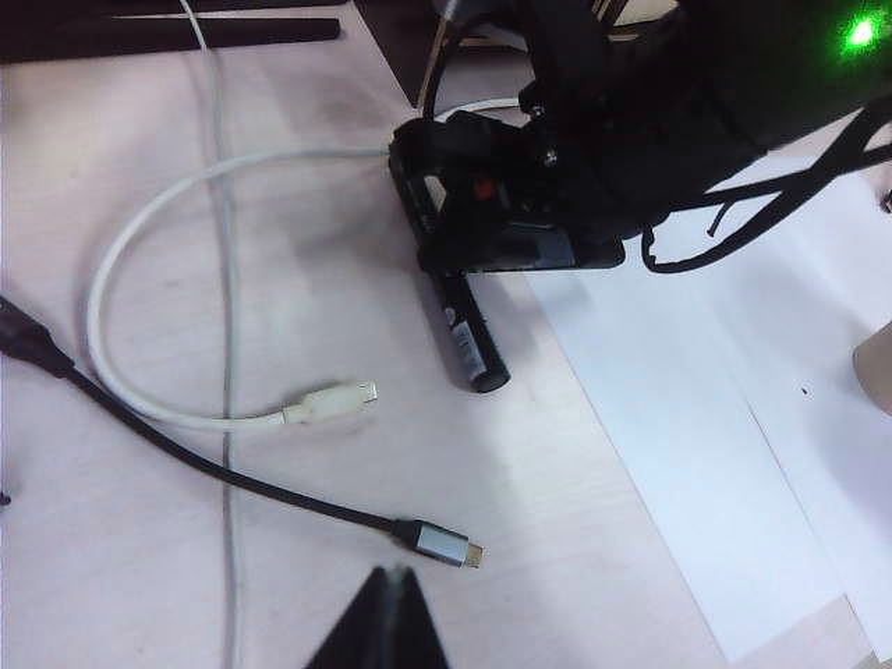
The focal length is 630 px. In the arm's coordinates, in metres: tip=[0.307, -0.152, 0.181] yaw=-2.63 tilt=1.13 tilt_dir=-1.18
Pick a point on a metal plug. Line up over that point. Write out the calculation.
Metal plug: at (439, 545)
Spot straight below the gripper: below the picture
Offset right in the picture ~ 0.038 m
Offset up in the picture ~ 0.050 m
Picture right, in the arm's axes = (cos(yaw), sin(yaw)) = (cos(-2.63), sin(-2.63)) = (-0.872, -0.490)
Picture up, in the arm's axes = (-sin(yaw), cos(yaw)) = (0.490, -0.872)
Move = offset right * picture right + offset up * picture up = 0.038 * (-0.872, -0.490) + 0.050 * (0.490, -0.872) = (-0.009, -0.062) m
Goal = tip + move = (0.307, -0.152) + (-0.009, -0.062) = (0.298, -0.214) m
Distance to move = sqrt((-0.009)**2 + (-0.062)**2) = 0.063 m
Lined up before moving (within 0.02 m)? 0.063 >= 0.02, so no
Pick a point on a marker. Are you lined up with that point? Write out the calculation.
Marker: at (470, 336)
Spot straight below the gripper: below the picture
Offset right in the picture ~ 0.046 m
Offset up in the picture ~ 0.139 m
Picture right, in the arm's axes = (cos(yaw), sin(yaw)) = (cos(-2.63), sin(-2.63)) = (-0.872, -0.490)
Picture up, in the arm's axes = (-sin(yaw), cos(yaw)) = (0.490, -0.872)
Move = offset right * picture right + offset up * picture up = 0.046 * (-0.872, -0.490) + 0.139 * (0.490, -0.872) = (0.028, -0.144) m
Goal = tip + move = (0.307, -0.152) + (0.028, -0.144) = (0.335, -0.296) m
Distance to move = sqrt(0.028**2 + (-0.144)**2) = 0.147 m
Lined up (within 0.02 m)? 0.147 >= 0.02, so no
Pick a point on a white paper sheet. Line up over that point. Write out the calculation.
White paper sheet: at (726, 462)
Spot straight below the gripper: below the picture
Offset right in the picture ~ 0.183 m
Offset up in the picture ~ 0.105 m
Picture right, in the arm's axes = (cos(yaw), sin(yaw)) = (cos(-2.63), sin(-2.63)) = (-0.872, -0.490)
Picture up, in the arm's axes = (-sin(yaw), cos(yaw)) = (0.490, -0.872)
Move = offset right * picture right + offset up * picture up = 0.183 * (-0.872, -0.490) + 0.105 * (0.490, -0.872) = (-0.108, -0.181) m
Goal = tip + move = (0.307, -0.152) + (-0.108, -0.181) = (0.199, -0.333) m
Distance to move = sqrt((-0.108)**2 + (-0.181)**2) = 0.211 m
Lined up before moving (within 0.02 m)? 0.211 >= 0.02, so no
